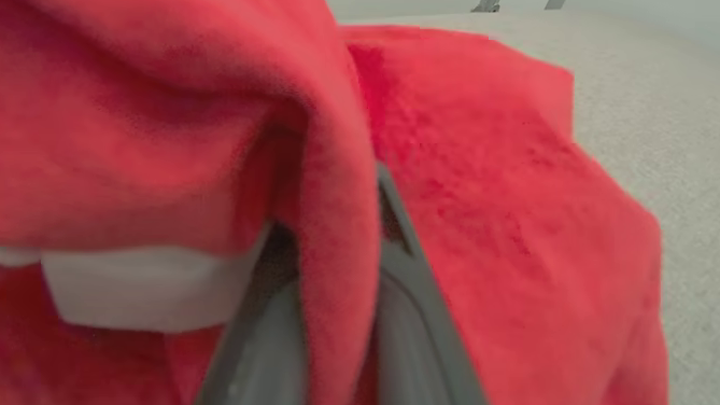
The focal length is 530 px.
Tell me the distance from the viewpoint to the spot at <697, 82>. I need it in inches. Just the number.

20.8

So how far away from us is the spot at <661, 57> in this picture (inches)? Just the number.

22.1

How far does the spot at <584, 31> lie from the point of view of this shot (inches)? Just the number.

22.0

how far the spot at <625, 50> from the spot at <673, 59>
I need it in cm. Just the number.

6.9

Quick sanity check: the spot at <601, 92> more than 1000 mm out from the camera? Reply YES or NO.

NO

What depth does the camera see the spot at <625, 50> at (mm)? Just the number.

548

